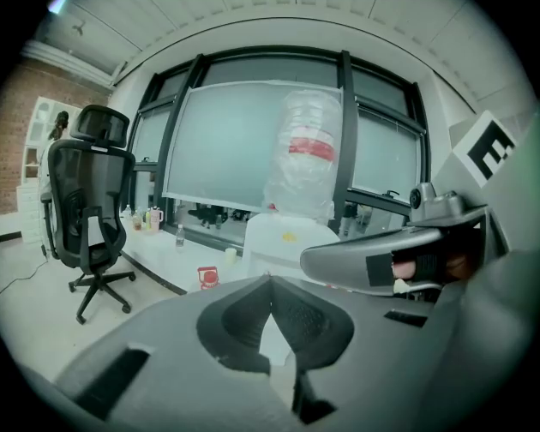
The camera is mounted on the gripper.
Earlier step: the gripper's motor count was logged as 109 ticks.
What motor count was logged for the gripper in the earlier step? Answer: 109 ticks
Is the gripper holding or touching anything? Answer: The gripper does not appear to be holding anything.
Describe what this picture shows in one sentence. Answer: A fisheye view from a grey gripper shows a bright room with a black office chair, a white surface with bottles and cups by dark-framed windows, and a tall bundle wrapped in clear plastic.
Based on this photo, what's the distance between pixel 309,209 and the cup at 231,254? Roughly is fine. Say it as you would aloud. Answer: twenty-eight inches
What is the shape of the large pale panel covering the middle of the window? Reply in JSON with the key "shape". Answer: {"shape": "rectangular"}
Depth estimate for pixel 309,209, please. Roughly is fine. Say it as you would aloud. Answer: seventeen inches
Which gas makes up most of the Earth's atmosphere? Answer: Nitrogen
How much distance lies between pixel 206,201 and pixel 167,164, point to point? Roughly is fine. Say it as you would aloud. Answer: twenty-five inches
